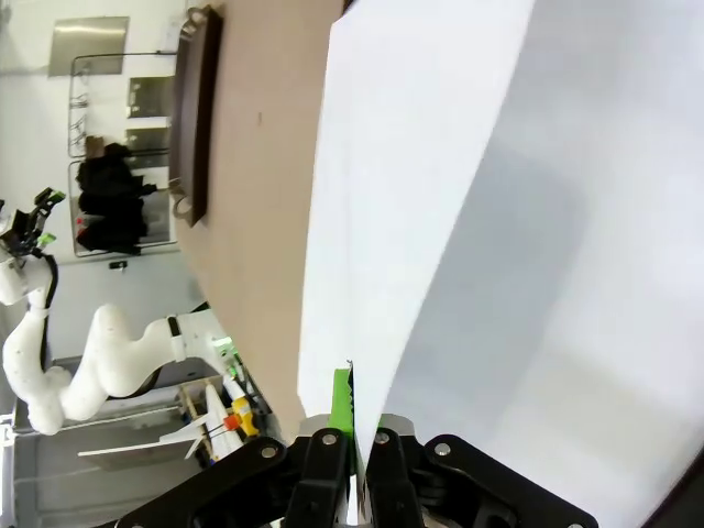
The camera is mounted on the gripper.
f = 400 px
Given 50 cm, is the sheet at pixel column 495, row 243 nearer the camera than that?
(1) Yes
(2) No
(1) Yes

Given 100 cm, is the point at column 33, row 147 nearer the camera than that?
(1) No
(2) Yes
(1) No

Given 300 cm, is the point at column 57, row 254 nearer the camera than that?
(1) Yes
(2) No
(2) No

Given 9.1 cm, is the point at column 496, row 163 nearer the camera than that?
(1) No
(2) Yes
(1) No

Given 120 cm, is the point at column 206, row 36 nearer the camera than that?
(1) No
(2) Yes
(2) Yes

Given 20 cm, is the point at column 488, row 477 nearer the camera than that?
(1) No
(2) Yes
(2) Yes

